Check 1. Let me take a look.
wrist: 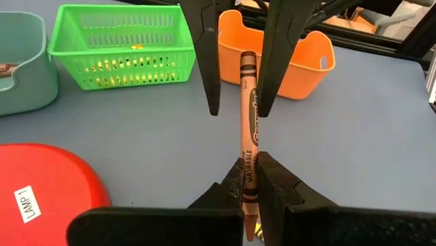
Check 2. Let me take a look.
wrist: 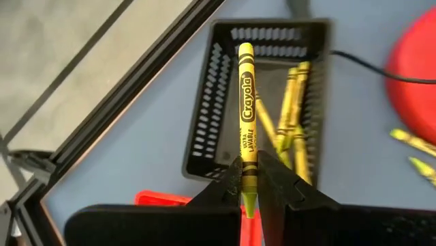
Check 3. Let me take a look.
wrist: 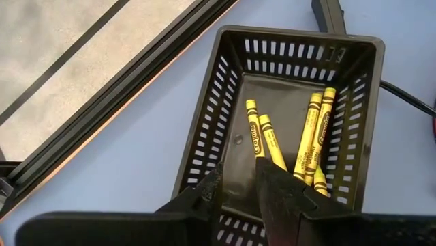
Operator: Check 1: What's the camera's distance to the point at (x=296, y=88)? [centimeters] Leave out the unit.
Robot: 27.7
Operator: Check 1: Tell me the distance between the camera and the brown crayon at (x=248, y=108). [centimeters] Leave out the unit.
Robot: 10.6
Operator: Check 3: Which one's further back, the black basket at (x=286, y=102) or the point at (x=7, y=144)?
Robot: point at (x=7, y=144)
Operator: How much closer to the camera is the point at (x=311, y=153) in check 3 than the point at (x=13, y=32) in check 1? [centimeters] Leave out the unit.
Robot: 6.8
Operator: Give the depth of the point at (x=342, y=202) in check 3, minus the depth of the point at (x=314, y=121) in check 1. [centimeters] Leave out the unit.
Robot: -13.9
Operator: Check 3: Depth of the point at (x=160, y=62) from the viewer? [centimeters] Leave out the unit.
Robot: 22.8
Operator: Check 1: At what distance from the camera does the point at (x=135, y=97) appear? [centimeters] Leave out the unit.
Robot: 25.8
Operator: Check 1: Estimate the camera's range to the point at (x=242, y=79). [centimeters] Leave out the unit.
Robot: 11.0
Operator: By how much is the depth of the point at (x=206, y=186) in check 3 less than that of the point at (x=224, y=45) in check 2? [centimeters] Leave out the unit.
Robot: 16.2
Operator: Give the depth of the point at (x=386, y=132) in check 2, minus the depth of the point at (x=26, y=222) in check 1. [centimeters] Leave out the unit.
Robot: 6.6
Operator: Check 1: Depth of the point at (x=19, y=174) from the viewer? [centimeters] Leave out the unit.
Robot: 15.6
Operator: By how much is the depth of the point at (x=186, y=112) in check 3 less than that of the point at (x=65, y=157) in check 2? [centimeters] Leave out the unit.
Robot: 5.7
